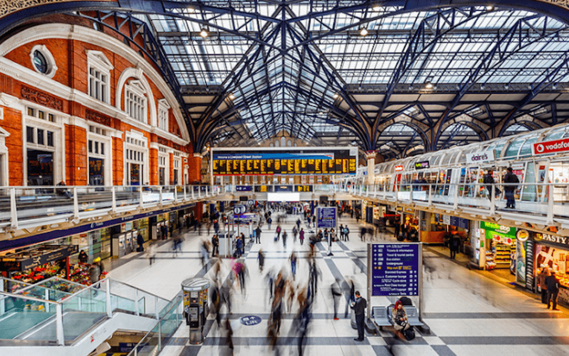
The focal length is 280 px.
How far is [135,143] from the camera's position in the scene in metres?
21.4

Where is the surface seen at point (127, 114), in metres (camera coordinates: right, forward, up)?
(-10.34, 18.96, 4.21)

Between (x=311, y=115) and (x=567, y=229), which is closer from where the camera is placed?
(x=567, y=229)

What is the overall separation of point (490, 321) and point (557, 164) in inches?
238

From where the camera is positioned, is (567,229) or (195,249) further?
(195,249)

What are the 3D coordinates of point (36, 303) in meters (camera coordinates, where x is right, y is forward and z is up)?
(-4.91, 5.74, -2.47)

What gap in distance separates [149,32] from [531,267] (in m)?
26.8

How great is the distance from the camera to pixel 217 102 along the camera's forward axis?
28914 millimetres

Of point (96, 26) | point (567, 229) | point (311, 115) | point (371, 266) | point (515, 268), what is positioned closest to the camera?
point (567, 229)

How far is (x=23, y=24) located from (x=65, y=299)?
1269cm

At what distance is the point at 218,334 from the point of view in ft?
28.3

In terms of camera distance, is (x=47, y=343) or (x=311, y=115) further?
(x=311, y=115)

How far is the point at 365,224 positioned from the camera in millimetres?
30663

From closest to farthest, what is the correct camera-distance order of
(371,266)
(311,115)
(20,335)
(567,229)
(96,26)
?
(20,335), (567,229), (371,266), (96,26), (311,115)

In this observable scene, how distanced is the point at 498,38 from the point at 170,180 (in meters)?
29.7

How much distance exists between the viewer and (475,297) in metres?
11.1

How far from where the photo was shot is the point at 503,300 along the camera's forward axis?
10846 mm

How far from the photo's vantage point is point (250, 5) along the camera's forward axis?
19.8 meters

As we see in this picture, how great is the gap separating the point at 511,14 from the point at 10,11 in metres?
26.9

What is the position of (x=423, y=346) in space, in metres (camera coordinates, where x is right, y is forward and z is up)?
(3.90, 7.87, -4.69)

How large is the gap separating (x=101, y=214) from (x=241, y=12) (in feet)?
38.0

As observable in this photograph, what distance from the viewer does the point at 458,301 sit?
35.4 ft

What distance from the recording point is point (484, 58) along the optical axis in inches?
903
